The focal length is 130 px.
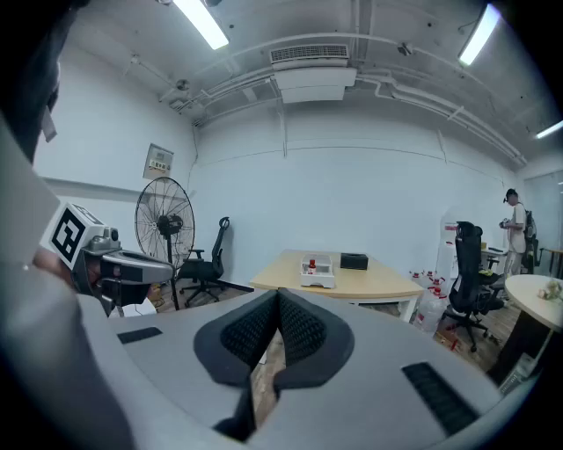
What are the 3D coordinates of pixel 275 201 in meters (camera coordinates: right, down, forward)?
(-0.078, -0.280, 1.733)

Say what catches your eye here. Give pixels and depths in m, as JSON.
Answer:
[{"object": "box", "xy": [317, 279], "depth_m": 0.627}, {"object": "bottle", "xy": [311, 262], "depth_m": 0.751}]

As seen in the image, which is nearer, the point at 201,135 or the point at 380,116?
the point at 380,116

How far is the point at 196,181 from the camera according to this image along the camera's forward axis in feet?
6.867

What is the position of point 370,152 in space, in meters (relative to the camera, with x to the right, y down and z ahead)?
(1.157, -0.917, 1.421)

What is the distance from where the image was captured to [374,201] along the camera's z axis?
4.689 feet

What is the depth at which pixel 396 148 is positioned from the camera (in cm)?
132.2

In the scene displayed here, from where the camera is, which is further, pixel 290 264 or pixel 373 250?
pixel 373 250

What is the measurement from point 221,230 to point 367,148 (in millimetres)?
2166

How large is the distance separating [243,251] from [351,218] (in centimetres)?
151.9

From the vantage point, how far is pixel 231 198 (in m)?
1.903

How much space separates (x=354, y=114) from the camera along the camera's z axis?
1.451 metres

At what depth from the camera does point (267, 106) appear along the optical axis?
175.5 centimetres

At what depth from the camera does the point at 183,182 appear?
75.14 inches

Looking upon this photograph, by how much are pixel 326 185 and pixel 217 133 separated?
6.876 ft

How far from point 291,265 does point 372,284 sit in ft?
1.874

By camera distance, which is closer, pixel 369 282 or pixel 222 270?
pixel 369 282

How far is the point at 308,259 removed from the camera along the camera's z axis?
2.856ft
